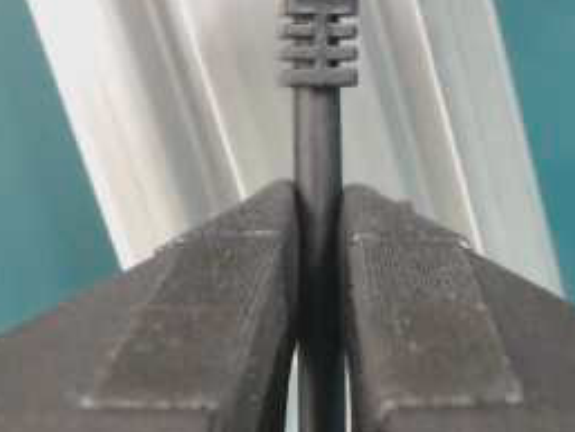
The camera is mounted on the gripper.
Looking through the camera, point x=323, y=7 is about 15.4 centimeters away.
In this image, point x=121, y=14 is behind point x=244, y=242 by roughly 6.7 centimeters.
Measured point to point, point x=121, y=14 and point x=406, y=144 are 4.4 centimeters apart.
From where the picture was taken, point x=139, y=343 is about 10.1 centimeters away.
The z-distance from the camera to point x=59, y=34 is 19.7 centimeters.
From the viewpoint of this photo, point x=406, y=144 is 20.7 centimeters away.
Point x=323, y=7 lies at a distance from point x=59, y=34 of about 5.5 centimeters.
